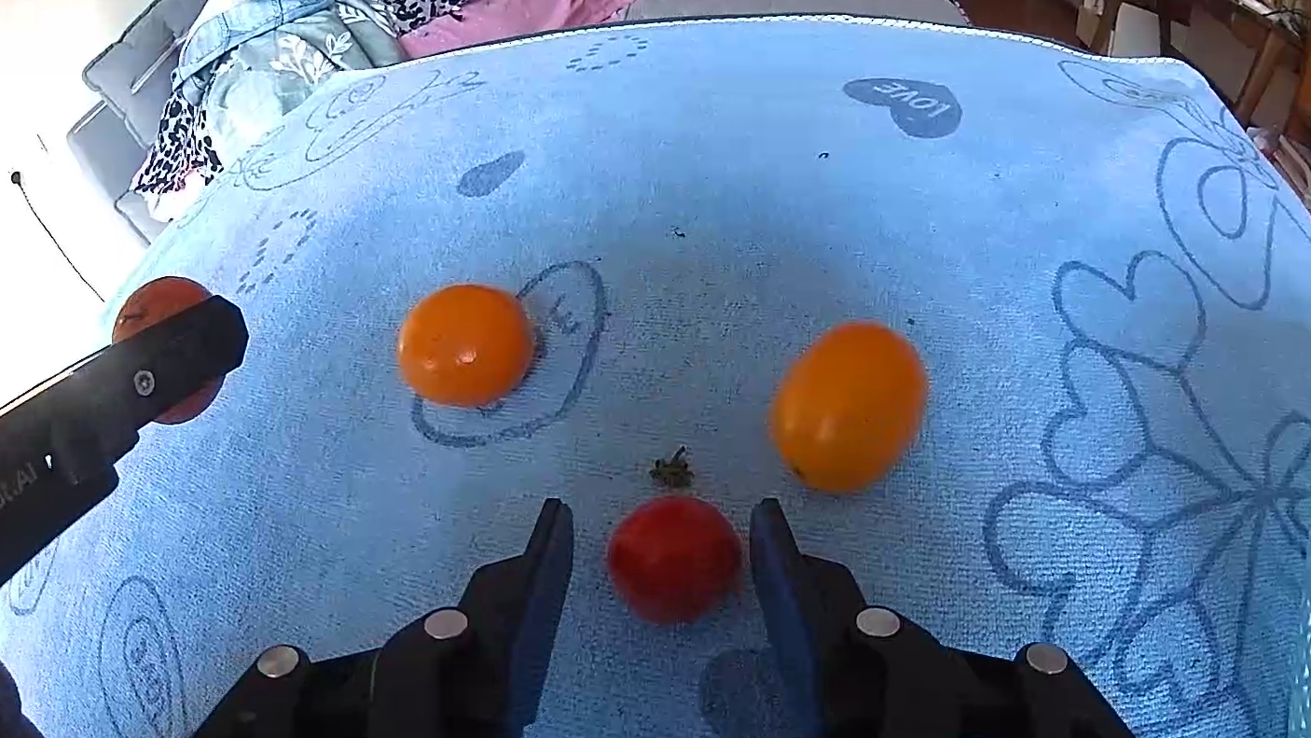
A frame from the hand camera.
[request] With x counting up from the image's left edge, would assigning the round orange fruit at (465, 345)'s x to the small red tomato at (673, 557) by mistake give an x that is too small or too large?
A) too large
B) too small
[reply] B) too small
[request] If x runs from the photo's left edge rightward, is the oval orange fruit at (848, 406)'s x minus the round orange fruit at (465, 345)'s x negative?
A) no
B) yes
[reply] A) no
